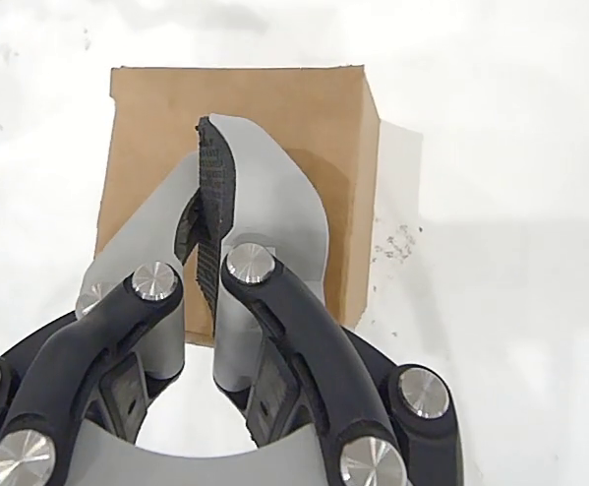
- the spot at pixel (394, 320) depth estimate (mm): 208
- depth of the spot at pixel (305, 348) (mm): 80
- the spot at pixel (394, 320)–the spot at pixel (118, 326) distance (mm): 149
- farther from camera (the spot at pixel (522, 241) vs the spot at pixel (90, 212)): spot at pixel (90, 212)
- the spot at pixel (456, 392) camera range (mm): 204
- the spot at pixel (416, 3) z distance from camera (mm): 195
- real distance the spot at pixel (522, 241) to the spot at pixel (90, 212) (mm): 203
- direct distance the spot at pixel (456, 392)–the spot at pixel (416, 3) (mm): 157
